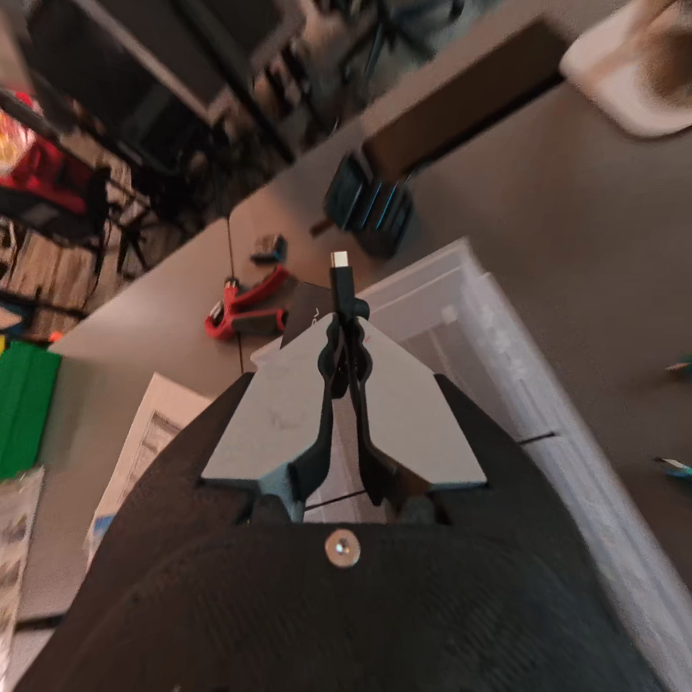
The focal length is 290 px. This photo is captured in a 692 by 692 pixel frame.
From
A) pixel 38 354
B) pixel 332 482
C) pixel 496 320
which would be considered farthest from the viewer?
pixel 38 354

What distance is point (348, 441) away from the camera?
1.044ft

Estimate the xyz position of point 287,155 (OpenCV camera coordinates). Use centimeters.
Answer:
(-11.5, -37.5, 57.2)

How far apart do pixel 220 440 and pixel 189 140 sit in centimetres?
208.9

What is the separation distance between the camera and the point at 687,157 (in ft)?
0.820

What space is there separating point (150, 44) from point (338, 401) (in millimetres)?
610

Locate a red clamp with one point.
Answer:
(243,310)

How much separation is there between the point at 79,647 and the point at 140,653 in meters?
0.011

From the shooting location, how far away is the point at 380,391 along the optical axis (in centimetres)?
8.8

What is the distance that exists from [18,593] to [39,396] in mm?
376

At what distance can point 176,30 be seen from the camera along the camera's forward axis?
432mm

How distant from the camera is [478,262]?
31.0cm

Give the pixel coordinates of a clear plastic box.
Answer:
[468,299]

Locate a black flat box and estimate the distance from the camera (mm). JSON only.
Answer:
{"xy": [305, 310], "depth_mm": 174}

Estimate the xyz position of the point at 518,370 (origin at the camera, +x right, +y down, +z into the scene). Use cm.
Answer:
(11.9, 1.7, 20.1)

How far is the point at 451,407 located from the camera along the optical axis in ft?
0.271

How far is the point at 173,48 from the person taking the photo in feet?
1.479

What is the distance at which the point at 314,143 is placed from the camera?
168.7cm

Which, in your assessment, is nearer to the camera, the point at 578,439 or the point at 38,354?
the point at 578,439
